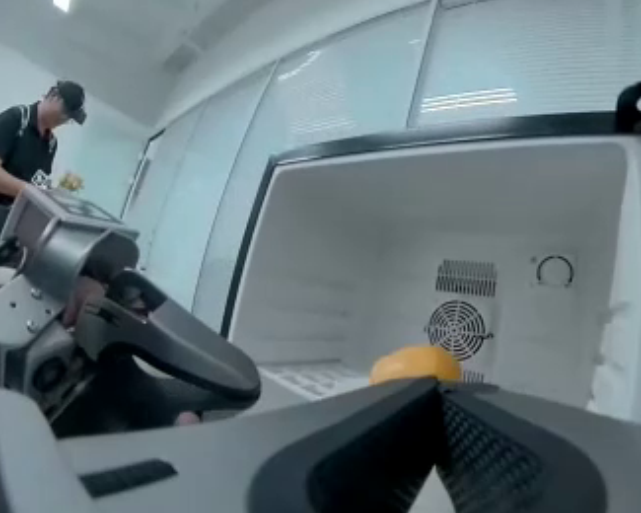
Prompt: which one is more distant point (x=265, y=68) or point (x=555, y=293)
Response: point (x=265, y=68)

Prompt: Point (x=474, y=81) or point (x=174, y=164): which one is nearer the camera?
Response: point (x=474, y=81)

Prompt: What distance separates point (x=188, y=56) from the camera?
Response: about 357.4 centimeters

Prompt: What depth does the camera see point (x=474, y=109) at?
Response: about 73.3 centimeters

